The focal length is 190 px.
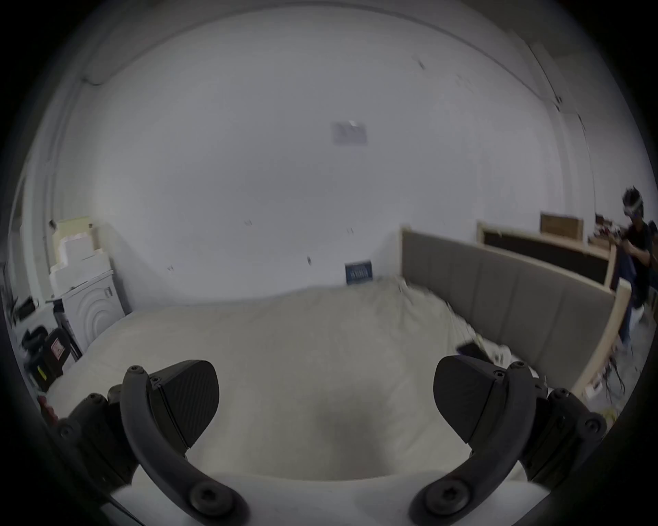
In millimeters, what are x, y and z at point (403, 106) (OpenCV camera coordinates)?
(533, -1123, 1028)

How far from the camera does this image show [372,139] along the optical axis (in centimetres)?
107.3

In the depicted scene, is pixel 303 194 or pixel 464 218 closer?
pixel 303 194

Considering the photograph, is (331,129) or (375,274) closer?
(331,129)

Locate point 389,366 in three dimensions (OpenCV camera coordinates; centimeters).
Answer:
(17.9, 30.8, 51.6)

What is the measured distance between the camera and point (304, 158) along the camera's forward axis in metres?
1.049

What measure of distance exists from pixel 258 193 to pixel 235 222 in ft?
0.716

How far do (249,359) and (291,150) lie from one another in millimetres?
1103

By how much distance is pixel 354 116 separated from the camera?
1016 mm

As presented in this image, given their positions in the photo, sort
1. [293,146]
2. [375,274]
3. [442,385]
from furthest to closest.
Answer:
[375,274]
[293,146]
[442,385]

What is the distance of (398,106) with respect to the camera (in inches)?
40.37

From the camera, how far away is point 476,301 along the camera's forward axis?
1.861ft

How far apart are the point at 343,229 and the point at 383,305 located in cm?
54.1

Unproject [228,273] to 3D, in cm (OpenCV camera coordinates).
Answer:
(-64.4, 6.5, 114.1)

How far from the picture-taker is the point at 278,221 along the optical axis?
44.03 inches

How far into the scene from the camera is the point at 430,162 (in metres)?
1.159

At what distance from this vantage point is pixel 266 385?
48.5cm

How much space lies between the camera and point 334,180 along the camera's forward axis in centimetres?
110.8

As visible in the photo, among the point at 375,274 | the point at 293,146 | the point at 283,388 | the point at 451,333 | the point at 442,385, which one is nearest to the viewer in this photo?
the point at 442,385

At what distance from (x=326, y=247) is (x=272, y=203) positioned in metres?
0.421

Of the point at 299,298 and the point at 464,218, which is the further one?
the point at 464,218

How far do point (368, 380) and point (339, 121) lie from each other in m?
1.338

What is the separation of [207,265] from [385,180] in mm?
1279
